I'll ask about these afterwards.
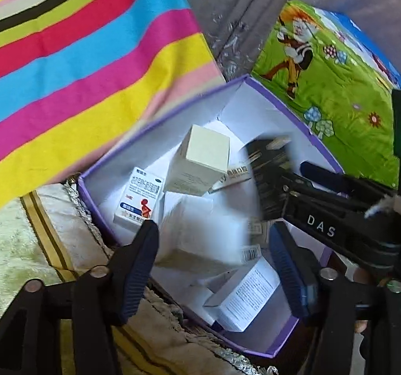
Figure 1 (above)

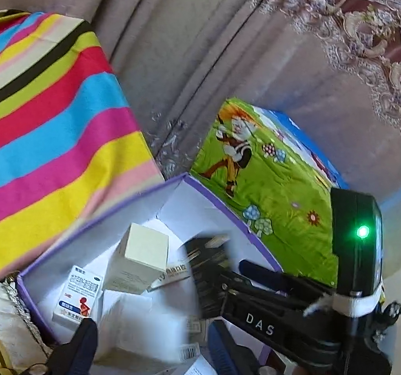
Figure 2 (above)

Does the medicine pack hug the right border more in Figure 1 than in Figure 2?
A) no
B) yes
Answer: B) yes
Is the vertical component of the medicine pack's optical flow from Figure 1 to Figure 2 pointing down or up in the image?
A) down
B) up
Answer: A) down
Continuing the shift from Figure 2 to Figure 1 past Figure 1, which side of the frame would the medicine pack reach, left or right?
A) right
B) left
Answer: A) right
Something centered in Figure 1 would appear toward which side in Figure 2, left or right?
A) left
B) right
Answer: A) left
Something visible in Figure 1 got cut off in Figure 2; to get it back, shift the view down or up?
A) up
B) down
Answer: B) down
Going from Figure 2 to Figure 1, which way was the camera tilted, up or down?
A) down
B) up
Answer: A) down
